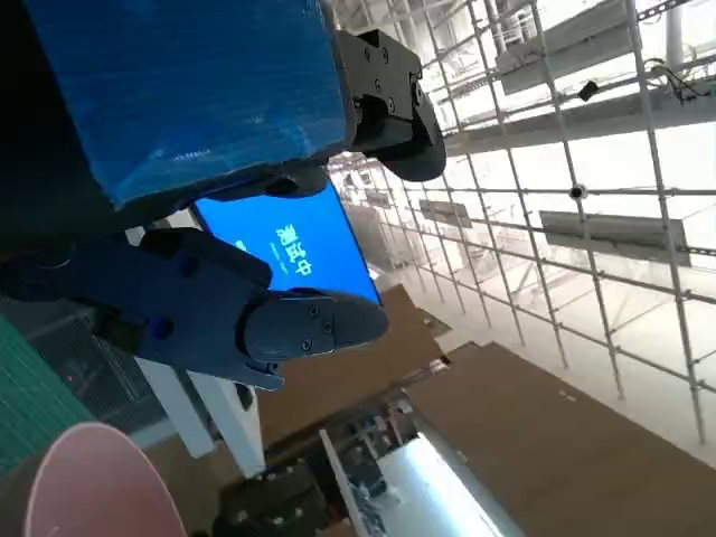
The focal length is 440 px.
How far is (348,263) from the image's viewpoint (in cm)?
114.6

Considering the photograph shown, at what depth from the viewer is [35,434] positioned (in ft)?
1.28

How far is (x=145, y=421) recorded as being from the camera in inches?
46.31

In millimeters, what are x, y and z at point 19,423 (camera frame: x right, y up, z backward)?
(-292, -132, -377)

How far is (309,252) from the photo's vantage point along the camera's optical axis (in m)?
1.13

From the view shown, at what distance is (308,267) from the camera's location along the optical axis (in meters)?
1.13

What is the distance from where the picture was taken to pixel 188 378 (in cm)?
104.5

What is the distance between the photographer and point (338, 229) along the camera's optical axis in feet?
3.74

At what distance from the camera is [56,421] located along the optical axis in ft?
1.41

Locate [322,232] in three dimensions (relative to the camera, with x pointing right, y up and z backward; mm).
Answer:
(-87, 101, -1133)

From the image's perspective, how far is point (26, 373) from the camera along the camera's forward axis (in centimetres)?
41.5
